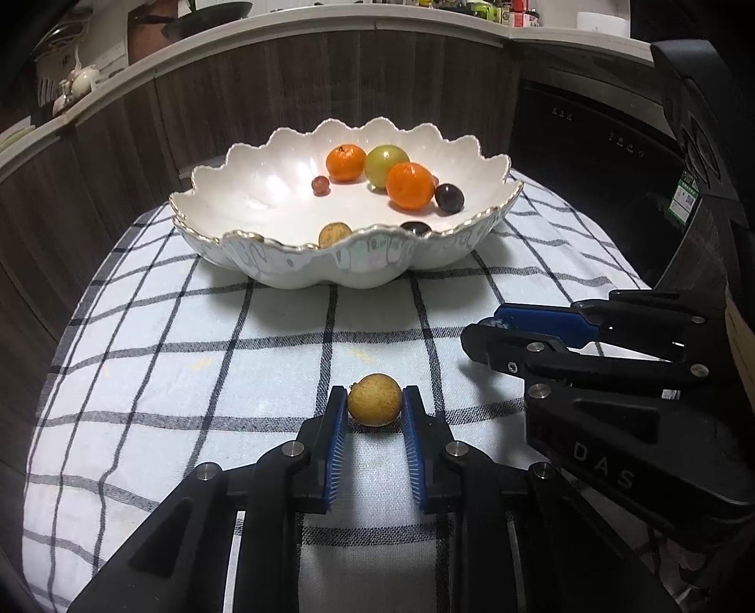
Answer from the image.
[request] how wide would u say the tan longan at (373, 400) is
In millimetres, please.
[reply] 22 millimetres.
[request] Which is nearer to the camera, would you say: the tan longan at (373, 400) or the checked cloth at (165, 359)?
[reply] The tan longan.
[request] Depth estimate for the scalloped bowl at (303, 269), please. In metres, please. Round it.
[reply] 0.14 metres.
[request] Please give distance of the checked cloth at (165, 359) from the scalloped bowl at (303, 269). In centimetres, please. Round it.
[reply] 12 centimetres.
